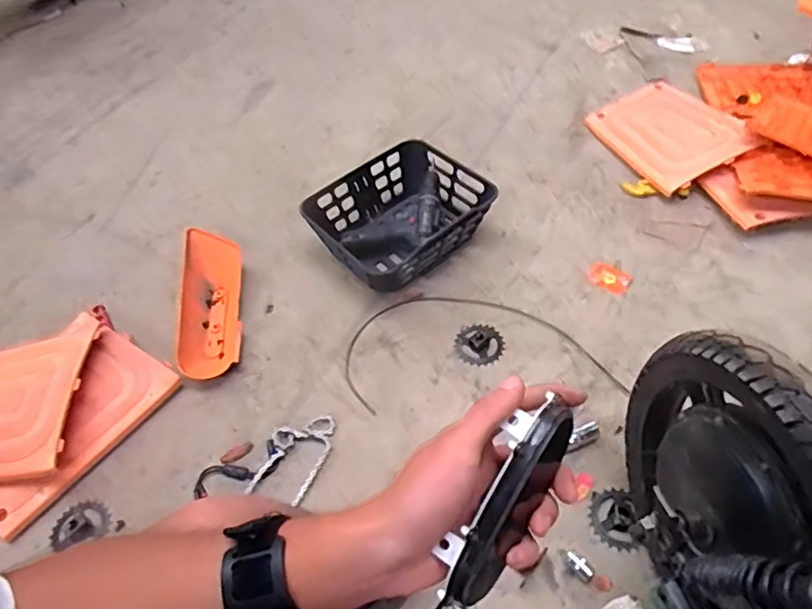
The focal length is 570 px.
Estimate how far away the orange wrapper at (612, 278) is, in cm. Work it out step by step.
Endpoints: (589, 268), (628, 287)
Actual span ≈ 8.3 cm
Apparent span = √((628 − 589)² + (287 − 268)²) = 43 px
Depth = focal length × actual span ÷ apparent span = 570 × 8.3 ÷ 43 = 110.0 cm
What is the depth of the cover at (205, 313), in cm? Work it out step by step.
Endpoints: (209, 232), (207, 380)
Actual span ≈ 28.3 cm
Apparent span = √((209 − 207)² + (380 − 232)²) = 148 px
Depth = focal length × actual span ÷ apparent span = 570 × 28.3 ÷ 148 = 109.0 cm
